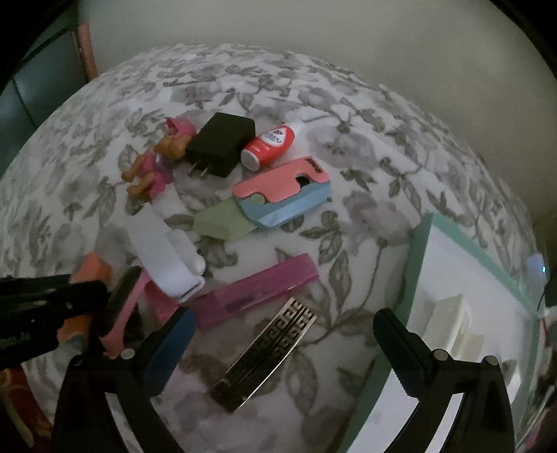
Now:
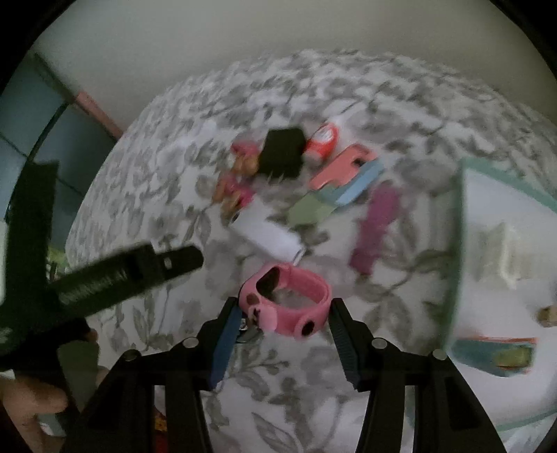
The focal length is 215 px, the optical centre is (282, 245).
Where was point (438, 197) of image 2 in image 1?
[387, 249]
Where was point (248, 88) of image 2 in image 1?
[223, 70]
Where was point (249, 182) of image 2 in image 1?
[170, 167]
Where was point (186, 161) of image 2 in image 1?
[125, 125]
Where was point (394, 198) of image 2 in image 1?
[333, 235]
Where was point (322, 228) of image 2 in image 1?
[232, 248]
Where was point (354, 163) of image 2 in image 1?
[297, 179]
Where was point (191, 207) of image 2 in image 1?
[106, 179]
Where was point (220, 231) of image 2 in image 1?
[120, 216]
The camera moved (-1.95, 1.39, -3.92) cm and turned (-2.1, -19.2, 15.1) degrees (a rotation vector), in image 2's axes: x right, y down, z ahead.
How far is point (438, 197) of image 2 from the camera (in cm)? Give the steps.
Same point in image 1: (387, 249)
Lens distortion: too large to triangulate
Depth: about 15.8 cm
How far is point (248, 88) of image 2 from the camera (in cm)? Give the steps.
Same point in image 1: (223, 70)
Lens distortion: too large to triangulate
Depth: about 32.2 cm
